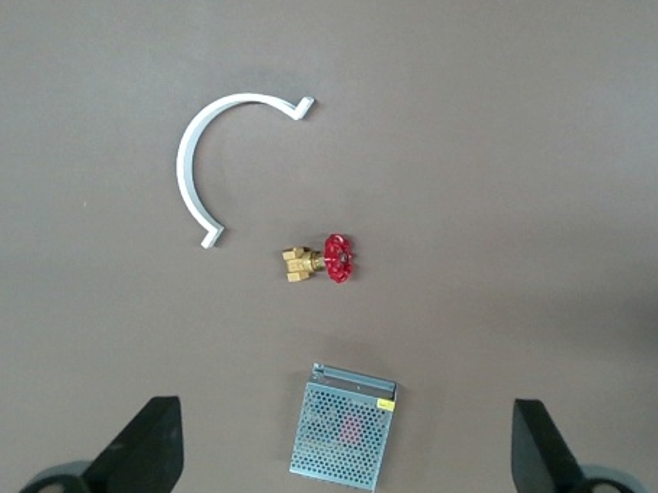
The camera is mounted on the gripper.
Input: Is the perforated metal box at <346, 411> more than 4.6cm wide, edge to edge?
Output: Yes
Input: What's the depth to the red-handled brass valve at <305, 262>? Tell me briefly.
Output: Close to 60.7cm.
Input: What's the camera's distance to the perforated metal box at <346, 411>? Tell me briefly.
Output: About 61.7cm.
